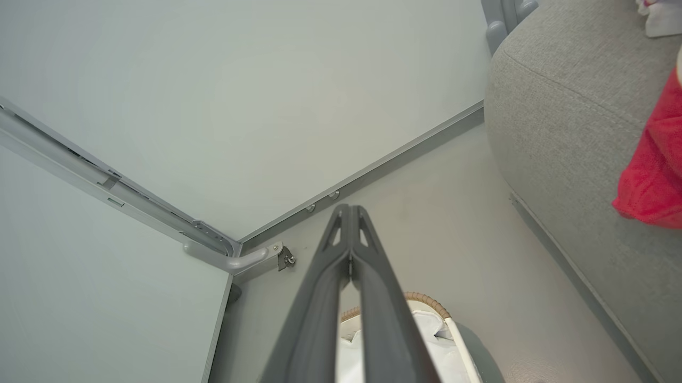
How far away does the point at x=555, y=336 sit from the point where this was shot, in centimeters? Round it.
33
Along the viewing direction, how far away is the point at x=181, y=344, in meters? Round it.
0.58
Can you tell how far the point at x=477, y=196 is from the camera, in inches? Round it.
21
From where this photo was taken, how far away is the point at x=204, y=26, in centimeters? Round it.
48
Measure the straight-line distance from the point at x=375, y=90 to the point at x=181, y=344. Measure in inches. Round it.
28
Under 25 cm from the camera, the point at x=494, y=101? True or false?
false
